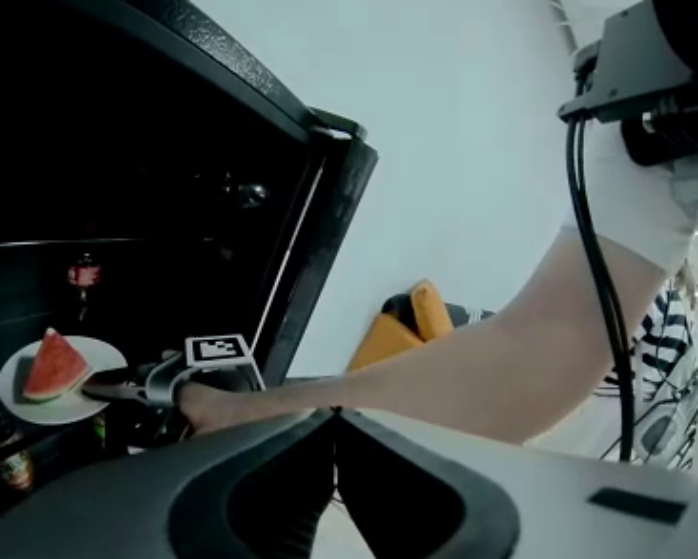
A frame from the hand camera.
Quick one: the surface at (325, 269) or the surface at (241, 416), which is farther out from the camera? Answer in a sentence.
When the surface at (241, 416) and the surface at (325, 269) are compared by camera distance, the farther is the surface at (325, 269).
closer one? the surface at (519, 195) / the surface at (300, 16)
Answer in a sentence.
Between the surface at (519, 195) and the surface at (300, 16), the lens is nearest to the surface at (300, 16).
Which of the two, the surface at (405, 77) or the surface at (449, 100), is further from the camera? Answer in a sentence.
Checking the surface at (405, 77) against the surface at (449, 100), the farther from the camera turns out to be the surface at (449, 100).
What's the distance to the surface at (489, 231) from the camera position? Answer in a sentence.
In camera coordinates, the surface at (489, 231) has a depth of 65.7 in.
